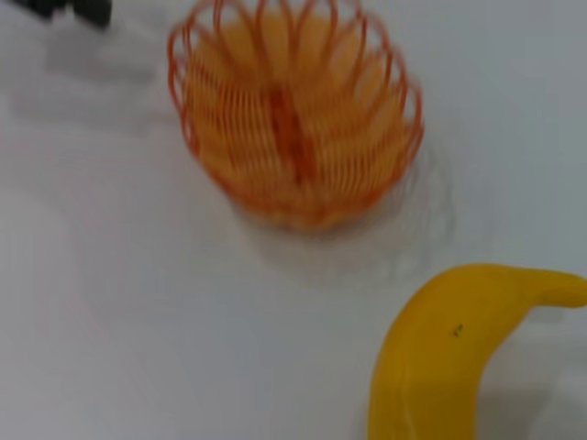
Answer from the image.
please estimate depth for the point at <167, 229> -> 0.291 m
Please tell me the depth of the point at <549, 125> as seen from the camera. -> 0.334 m
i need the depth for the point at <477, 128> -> 0.333 m
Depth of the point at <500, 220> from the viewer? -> 0.292 m
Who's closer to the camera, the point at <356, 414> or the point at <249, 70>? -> the point at <356, 414>
